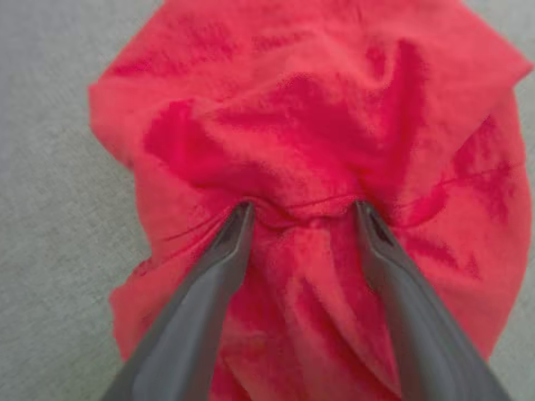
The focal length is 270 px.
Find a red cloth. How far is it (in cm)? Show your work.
Location: (297, 106)
Edge pixels: (136, 200), (529, 200)
Size in the image = 529 - 136 = 393 px
True size ~ 14.2 cm
Depth = focal length * true size / size in the image = 270 * 14.2 / 393 = 9.8 cm
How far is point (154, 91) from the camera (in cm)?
11.5
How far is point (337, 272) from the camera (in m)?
0.098
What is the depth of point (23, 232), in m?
0.116
